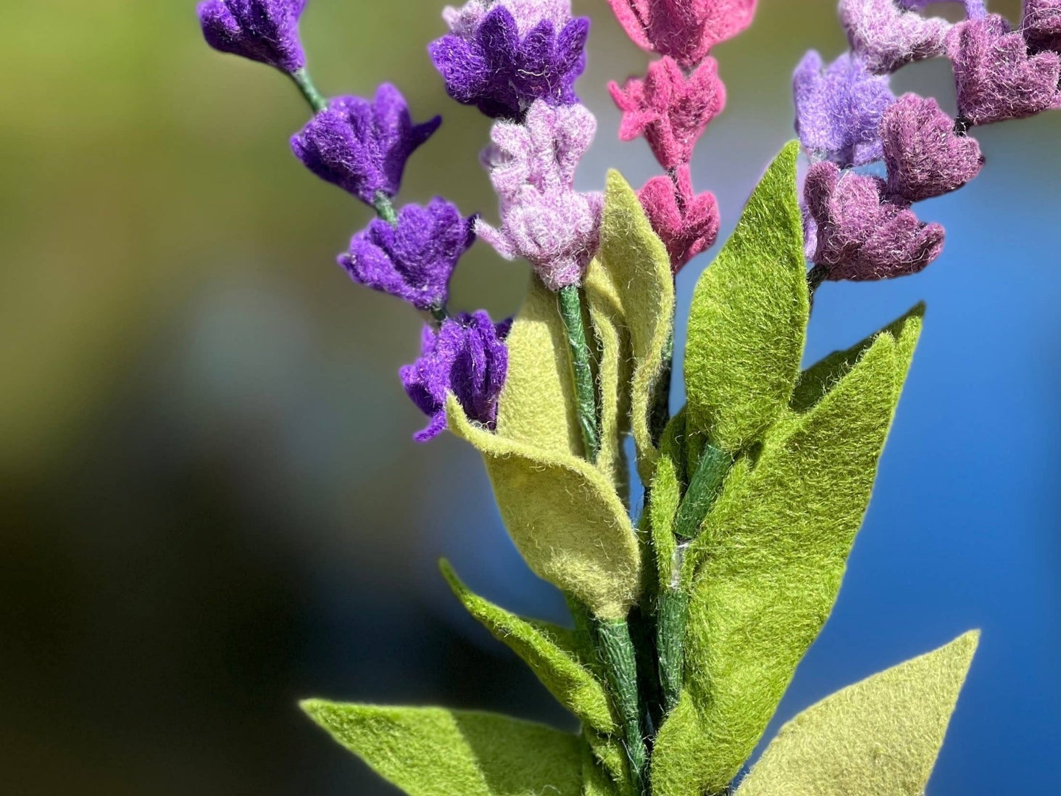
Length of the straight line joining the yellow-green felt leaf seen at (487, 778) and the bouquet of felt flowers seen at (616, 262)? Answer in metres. about 0.076 metres
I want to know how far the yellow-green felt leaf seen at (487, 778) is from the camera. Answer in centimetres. about 25.2 centimetres
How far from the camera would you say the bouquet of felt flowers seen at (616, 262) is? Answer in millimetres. about 242 millimetres
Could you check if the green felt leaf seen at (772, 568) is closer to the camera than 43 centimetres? yes
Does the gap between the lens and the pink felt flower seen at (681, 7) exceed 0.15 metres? yes
